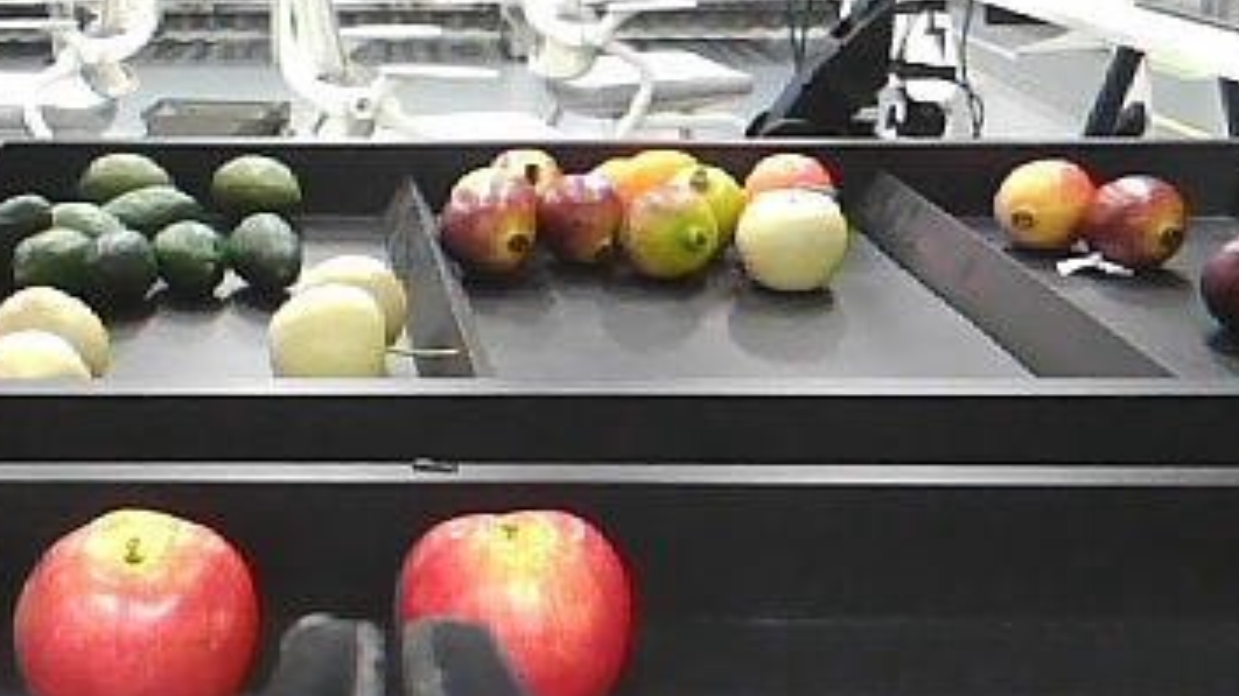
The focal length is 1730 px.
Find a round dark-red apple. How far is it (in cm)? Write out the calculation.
Location: (540, 578)
Edge pixels: (432, 530), (625, 662)
Span in the image = sqrt((625 - 432)^2 + (662 - 530)^2) = 234 px
Real span: about 9.5 cm
Depth = focal length * real span / span in the image = 1730 * 9.5 / 234 = 70.2 cm
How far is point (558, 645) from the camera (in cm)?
68.0
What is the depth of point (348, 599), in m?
0.819
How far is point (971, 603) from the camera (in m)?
0.816
